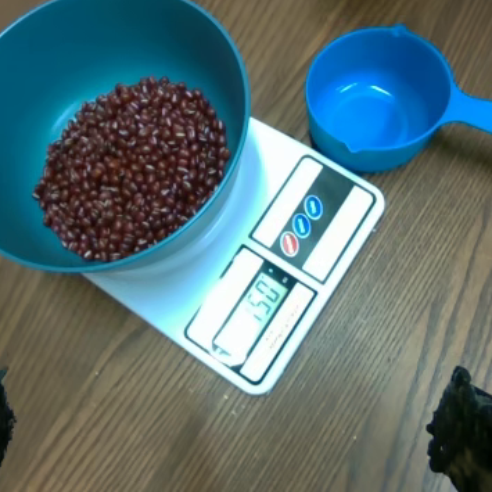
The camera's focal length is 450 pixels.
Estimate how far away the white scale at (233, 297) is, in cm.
28.8
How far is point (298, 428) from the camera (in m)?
0.268
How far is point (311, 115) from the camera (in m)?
0.286
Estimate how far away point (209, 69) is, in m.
0.266
